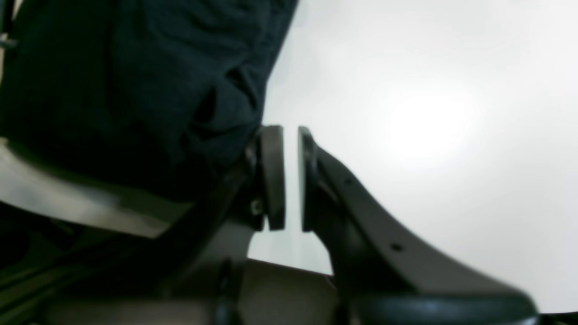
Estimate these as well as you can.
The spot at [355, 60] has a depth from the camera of 17.8 centimetres.
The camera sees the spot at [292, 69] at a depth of 17.4 centimetres.
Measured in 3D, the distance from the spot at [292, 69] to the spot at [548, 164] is 21.2 centimetres.
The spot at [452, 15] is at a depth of 18.7 centimetres.
